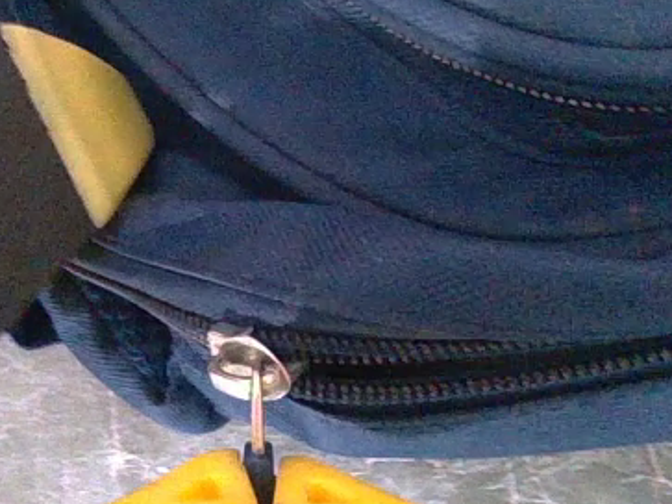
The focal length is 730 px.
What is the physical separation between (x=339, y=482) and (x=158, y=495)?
20 millimetres

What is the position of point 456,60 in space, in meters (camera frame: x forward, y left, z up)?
(0.110, -0.018, 0.029)

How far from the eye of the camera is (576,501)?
0.140m

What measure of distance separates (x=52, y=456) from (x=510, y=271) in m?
0.141

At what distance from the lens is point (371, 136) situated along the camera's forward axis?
0.119m

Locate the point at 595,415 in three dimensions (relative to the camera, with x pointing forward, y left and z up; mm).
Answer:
(114, -39, -25)

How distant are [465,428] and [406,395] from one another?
11 mm

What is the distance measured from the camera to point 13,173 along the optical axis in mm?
106

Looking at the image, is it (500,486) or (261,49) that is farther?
(500,486)

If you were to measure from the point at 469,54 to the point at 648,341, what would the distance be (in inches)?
1.90

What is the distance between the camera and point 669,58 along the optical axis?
0.334 ft

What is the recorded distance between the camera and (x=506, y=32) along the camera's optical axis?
10.6 centimetres

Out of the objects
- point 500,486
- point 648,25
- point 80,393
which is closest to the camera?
point 648,25

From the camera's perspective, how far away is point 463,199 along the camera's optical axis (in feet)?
0.382

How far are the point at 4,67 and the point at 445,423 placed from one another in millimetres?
88

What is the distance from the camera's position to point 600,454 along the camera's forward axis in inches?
5.49

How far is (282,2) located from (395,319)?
0.187ft

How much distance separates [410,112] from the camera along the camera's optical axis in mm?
118

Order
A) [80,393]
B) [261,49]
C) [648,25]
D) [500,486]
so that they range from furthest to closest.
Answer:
[80,393]
[500,486]
[261,49]
[648,25]

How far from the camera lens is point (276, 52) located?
0.122 meters

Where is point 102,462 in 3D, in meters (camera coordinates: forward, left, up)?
(0.183, 0.060, -0.054)

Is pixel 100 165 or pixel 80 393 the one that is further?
pixel 80 393
